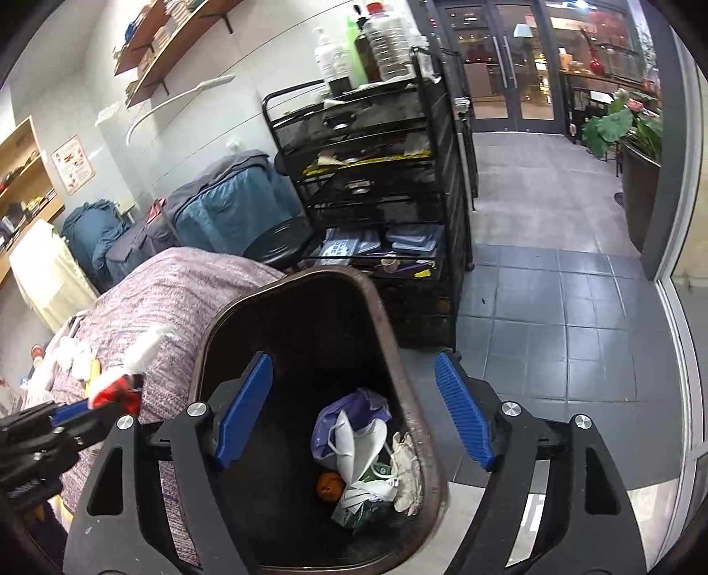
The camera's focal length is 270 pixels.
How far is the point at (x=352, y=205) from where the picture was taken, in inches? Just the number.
24.1
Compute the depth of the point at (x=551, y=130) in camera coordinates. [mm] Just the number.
2542
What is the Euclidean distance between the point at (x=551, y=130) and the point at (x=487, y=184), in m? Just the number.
2.225
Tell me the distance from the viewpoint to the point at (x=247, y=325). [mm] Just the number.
321
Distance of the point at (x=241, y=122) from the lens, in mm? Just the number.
1076
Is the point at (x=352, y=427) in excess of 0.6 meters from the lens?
no
